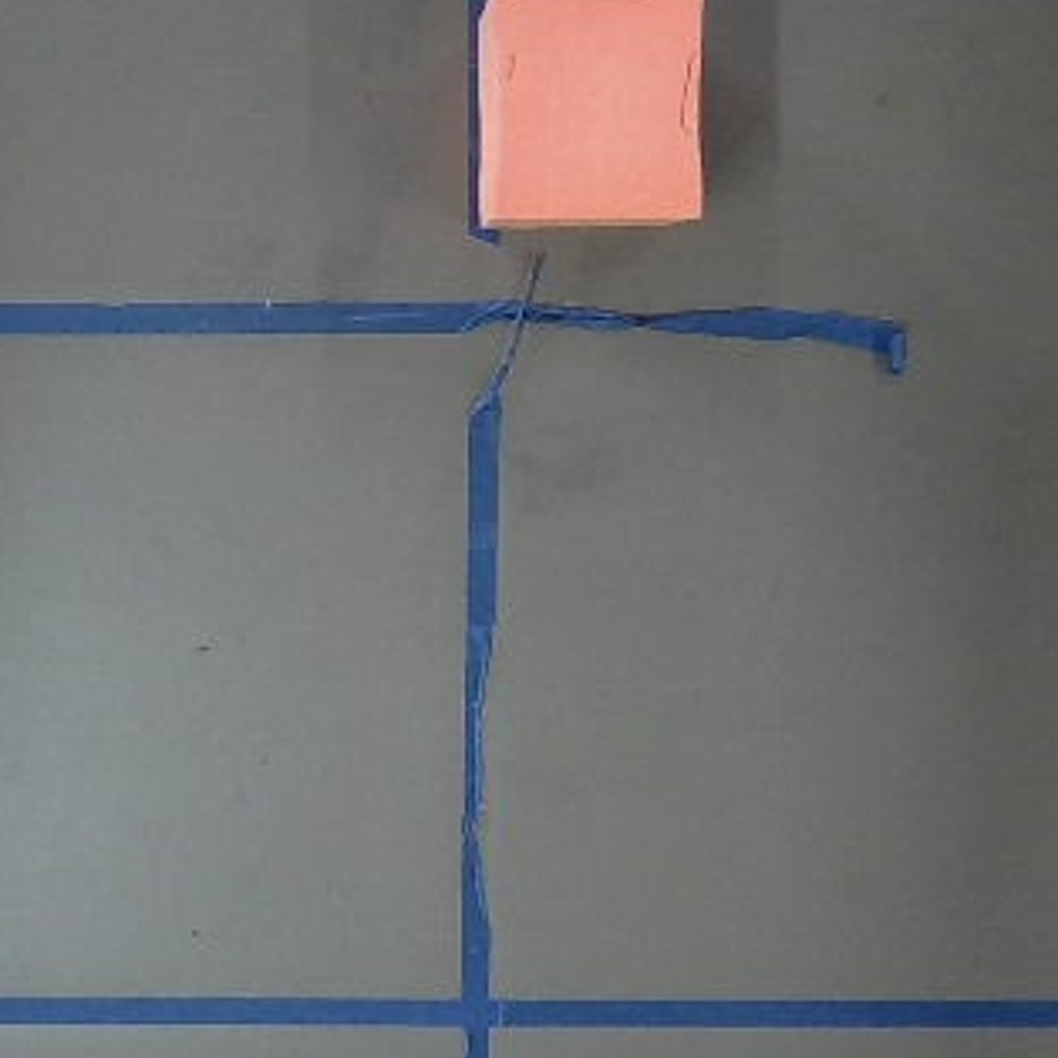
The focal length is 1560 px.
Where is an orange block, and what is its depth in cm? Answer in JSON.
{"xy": [591, 69], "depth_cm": 43.2}
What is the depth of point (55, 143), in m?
0.494
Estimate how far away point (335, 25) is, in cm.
48.7
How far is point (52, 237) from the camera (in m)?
0.499
